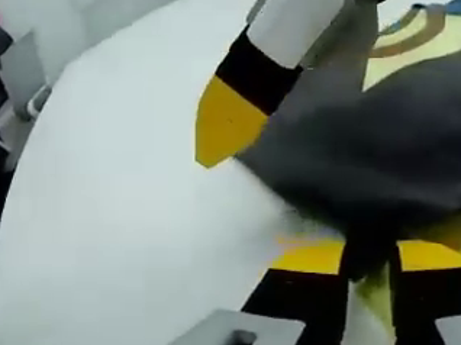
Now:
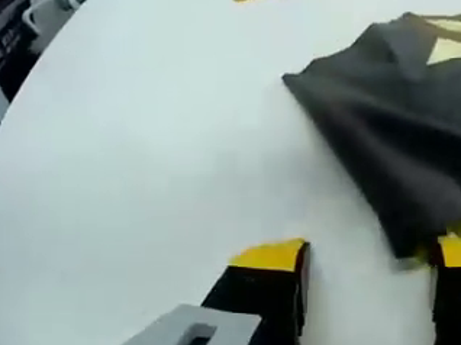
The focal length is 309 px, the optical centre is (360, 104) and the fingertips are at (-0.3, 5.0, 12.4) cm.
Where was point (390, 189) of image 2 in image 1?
[360, 222]
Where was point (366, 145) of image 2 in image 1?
[323, 188]
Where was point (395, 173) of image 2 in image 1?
[361, 205]
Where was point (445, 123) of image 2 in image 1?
[397, 142]
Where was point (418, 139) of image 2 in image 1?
[374, 166]
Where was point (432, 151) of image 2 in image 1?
[391, 172]
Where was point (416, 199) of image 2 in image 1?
[388, 223]
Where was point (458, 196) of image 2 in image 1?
[428, 208]
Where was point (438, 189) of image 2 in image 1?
[406, 207]
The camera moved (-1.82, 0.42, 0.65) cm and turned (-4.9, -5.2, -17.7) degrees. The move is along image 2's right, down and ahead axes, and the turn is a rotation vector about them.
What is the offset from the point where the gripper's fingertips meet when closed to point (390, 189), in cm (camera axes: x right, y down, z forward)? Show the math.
Match in image 1: (360, 222)
Lens distortion: too large to triangulate
Estimated depth: about 14.5 cm
Right of the camera = (x - centre x) * depth / focal length = (390 - 360) * 14.5 / 309 = 1.4 cm
Down from the camera = (y - centre y) * depth / focal length = (189 - 104) * 14.5 / 309 = 4.0 cm
From the fingertips = (right, down, depth) - fingertips = (1.4, 4.0, 14.5) - (-0.3, 5.0, 12.4) = (1.7, -1.0, 2.1) cm
Would the fingertips close on that exact spot? no
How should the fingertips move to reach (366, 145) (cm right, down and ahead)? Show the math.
Match in image 1: (323, 188)
Lens distortion: small
With the camera's turn undone = (323, 188) rotated by (4.9, 5.2, 17.7) degrees = (332, 149)
Disparity in x = 332 - 366 = -34 px
Pixels from centre = 332 - 360 = -28 px
Depth = (focal length * move right - pixels from centre * move ahead) / disparity = (309 * (-1.82) - (-28) * 0.65) / (-34) = (-562.38 - (-18.2)) / (-34) = -544.18 / (-34) = 16.0 cm
Right of the camera = (x - centre x) * depth / focal length = (366 - 360) * 16.0 / 309 = 0.3 cm
Down from the camera = (y - centre y) * depth / focal length = (145 - 104) * 16.0 / 309 = 2.1 cm
From the fingertips = (right, down, depth) - fingertips = (0.3, 2.1, 16.0) - (-0.3, 5.0, 12.4) = (0.6, -2.9, 3.6) cm
Would the fingertips close on that exact spot? no
